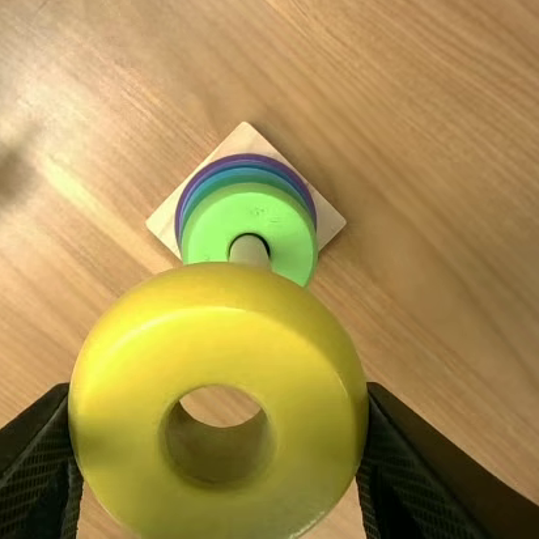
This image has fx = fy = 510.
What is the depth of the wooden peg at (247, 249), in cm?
17.9
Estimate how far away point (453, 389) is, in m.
0.322
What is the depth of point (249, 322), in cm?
7.2
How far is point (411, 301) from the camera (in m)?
0.316
